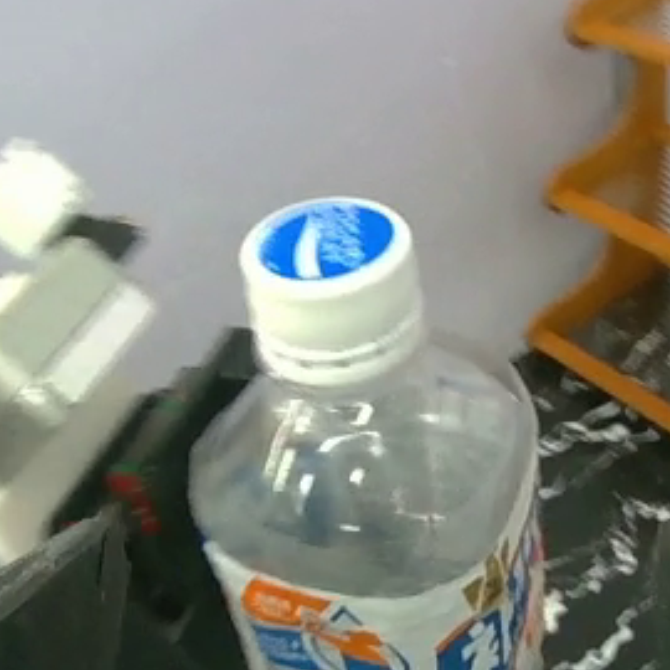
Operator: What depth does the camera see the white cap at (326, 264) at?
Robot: The white cap at (326, 264) has a depth from the camera of 16.5 cm.
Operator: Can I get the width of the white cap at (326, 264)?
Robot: The real-world width of the white cap at (326, 264) is close to 3.0 cm.
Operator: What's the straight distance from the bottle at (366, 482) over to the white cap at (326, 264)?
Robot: The bottle at (366, 482) and the white cap at (326, 264) sit about 4.2 cm from each other.
